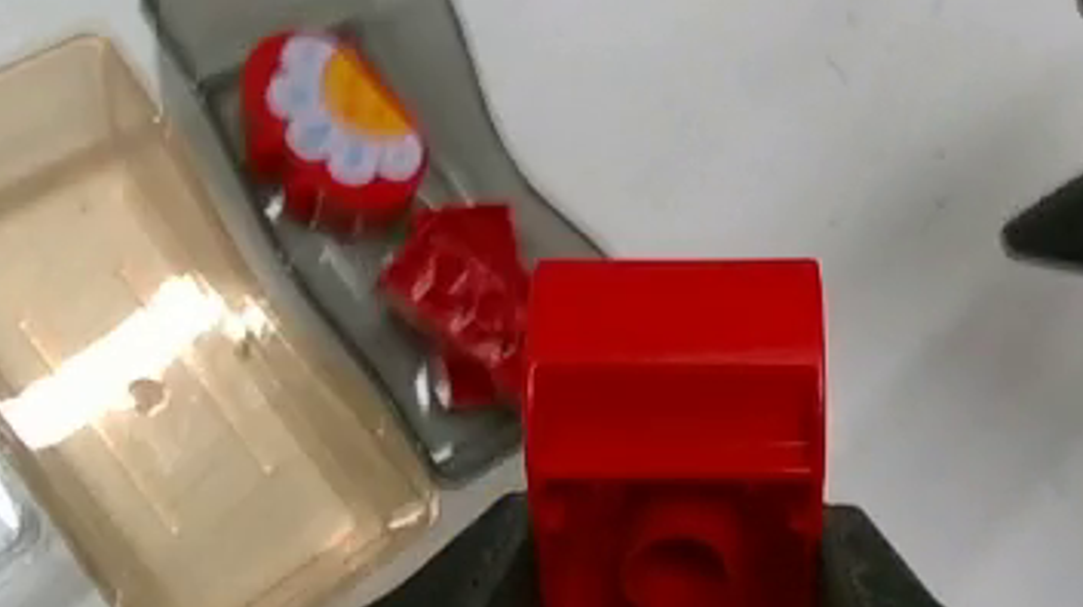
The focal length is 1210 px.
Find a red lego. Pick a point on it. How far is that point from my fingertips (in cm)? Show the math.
Where the fingertips would meet: pixel (681, 527), depth ≈ 14.9 cm
Red lego: pixel (676, 372), depth ≈ 12.4 cm
Forward = object depth - fingertip depth = 12.4 - 14.9 = -2.5 cm
Right of the fingertips ≈ 0.0 cm
Down from the fingertips ≈ -1.9 cm
Straight-line distance = sqrt(forward^2 + right^2 + down^2) = sqrt((-2.5)^2 + 0.0^2 + (-1.9)^2) = 3.1 cm
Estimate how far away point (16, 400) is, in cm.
34.8
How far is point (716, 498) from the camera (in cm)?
13.0
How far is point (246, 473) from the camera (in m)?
0.370
